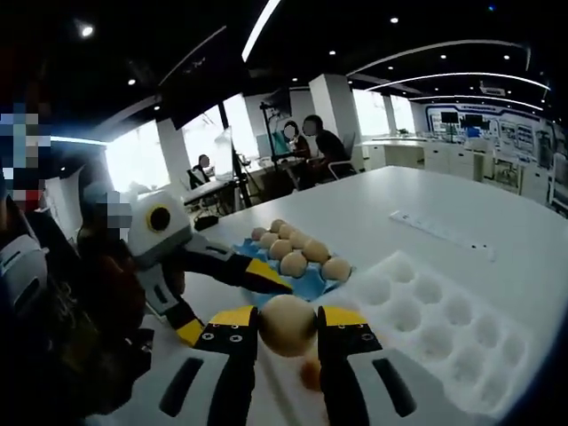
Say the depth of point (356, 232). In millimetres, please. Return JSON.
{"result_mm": 411}

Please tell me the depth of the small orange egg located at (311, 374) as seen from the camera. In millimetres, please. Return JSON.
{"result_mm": 122}

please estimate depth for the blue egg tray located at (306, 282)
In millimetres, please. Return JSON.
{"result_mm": 262}

